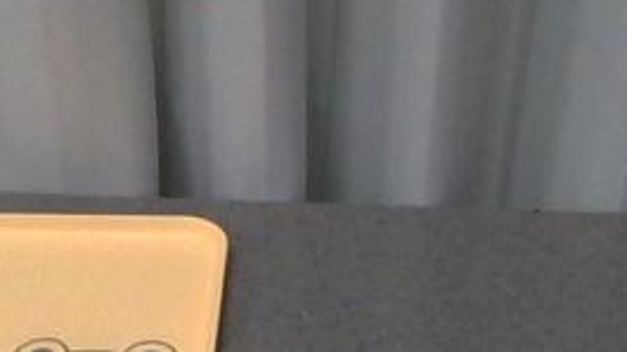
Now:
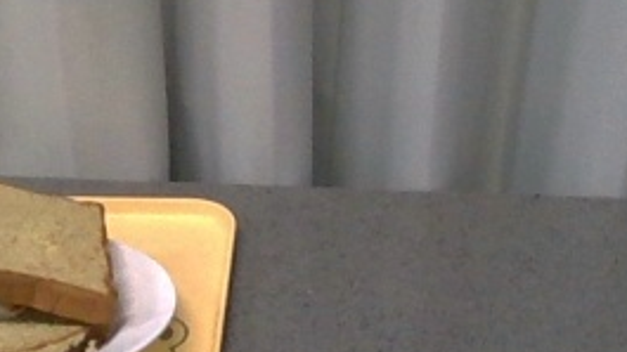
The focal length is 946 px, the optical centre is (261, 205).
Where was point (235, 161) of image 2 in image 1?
[227, 176]
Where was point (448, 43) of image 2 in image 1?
[445, 56]
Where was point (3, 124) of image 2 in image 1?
out of view
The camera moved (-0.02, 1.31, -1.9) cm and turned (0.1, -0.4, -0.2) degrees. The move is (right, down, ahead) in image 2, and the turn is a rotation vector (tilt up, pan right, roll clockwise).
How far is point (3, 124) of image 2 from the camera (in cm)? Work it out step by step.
Match in image 1: out of view, so can't triangulate
Depth: about 72.0 cm
